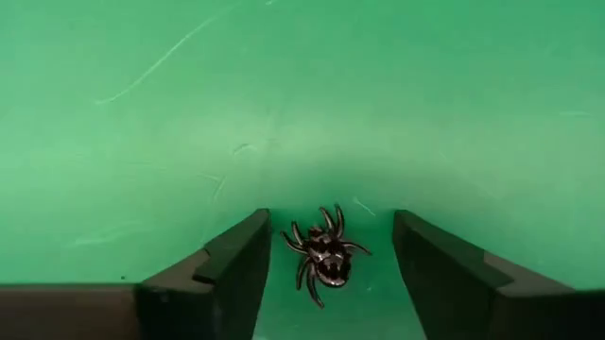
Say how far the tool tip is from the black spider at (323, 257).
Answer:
I'd put it at 13 millimeters.
